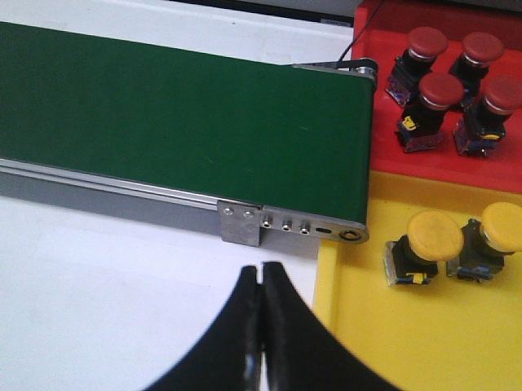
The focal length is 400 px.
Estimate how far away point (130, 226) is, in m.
0.36
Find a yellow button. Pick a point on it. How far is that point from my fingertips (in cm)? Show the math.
Where the fingertips would meet: pixel (268, 296), depth ≈ 11.7 cm
Yellow button: pixel (435, 238), depth ≈ 27.6 cm
Forward = object depth − fingertip depth = 27.6 − 11.7 = 15.9 cm
Right of the fingertips ≈ 11.8 cm
Down from the fingertips ≈ 0.4 cm
Distance = √(forward² + right² + down²) = √(15.9² + 11.8² + 0.4²) = 19.8 cm
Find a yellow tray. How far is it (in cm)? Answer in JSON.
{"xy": [446, 334], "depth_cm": 31.6}
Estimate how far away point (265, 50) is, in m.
0.49
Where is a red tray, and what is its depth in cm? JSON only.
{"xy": [497, 171], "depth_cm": 39.8}
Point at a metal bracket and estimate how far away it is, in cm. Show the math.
Pixel: (240, 219)
Edges: (220, 221), (259, 226)
Size in the image = √((259 − 220)² + (226 − 221)²) = 39 px
Actual size ≈ 3.2 cm
Depth = focal length × actual size ÷ size in the image = 400 × 3.2 ÷ 39 = 32.8 cm
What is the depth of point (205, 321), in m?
0.32
